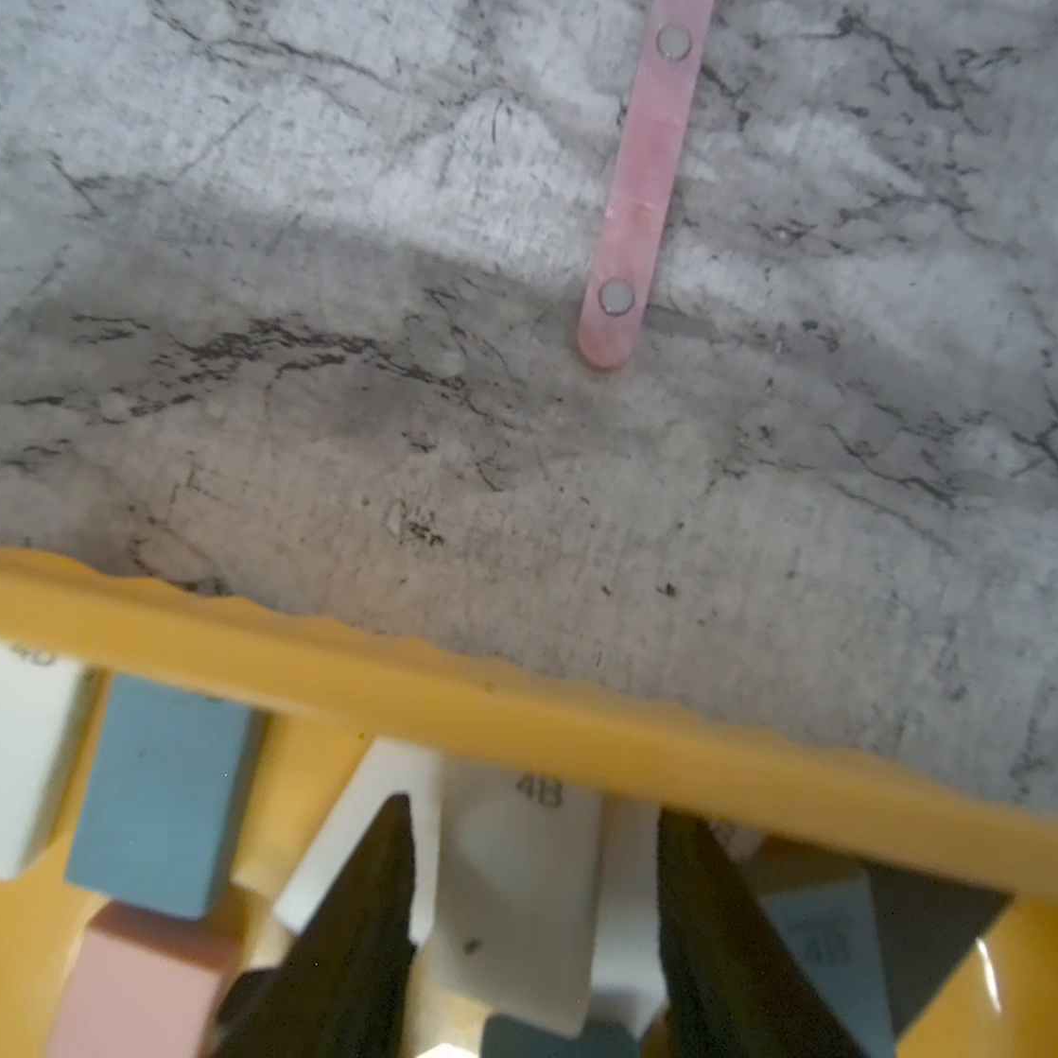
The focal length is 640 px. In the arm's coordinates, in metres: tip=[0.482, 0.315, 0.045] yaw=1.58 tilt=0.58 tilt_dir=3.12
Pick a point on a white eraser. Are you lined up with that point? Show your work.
White eraser: at (515, 894)
Going straight down, the gripper lands at: (543, 838)
Error right in the image ≈ -0.004 m
Error up in the image ≈ -0.007 m
Image right, in the arm's axes = (cos(yaw), sin(yaw)) = (cos(1.58), sin(1.58)) = (-0.009, 1.000)
Image up, in the arm's axes = (-sin(yaw), cos(yaw)) = (-1.000, -0.009)
Move = error right × image right + error up × image up = -0.004 × (-0.009, 1.000) + (-0.007) × (-1.000, -0.009) = (0.007, -0.004) m
New position = tip + move = (0.482, 0.315) + (0.007, -0.004) = (0.489, 0.311) m
Length of the move = √(0.007² + (-0.004)²) = 0.008 m
Lined up (within 0.02 m)? 0.008 < 0.02, so yes
